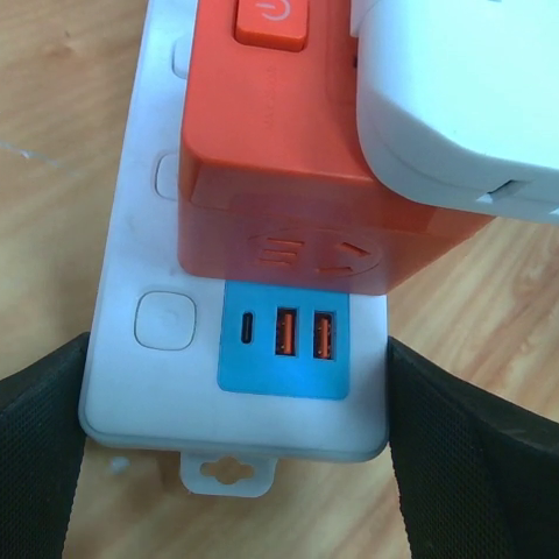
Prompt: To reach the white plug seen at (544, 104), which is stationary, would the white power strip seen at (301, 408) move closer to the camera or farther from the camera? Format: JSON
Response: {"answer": "closer"}

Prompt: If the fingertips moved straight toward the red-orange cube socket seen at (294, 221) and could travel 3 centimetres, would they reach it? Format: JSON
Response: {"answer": false}

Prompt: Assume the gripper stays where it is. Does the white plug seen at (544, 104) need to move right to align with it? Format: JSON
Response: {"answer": false}

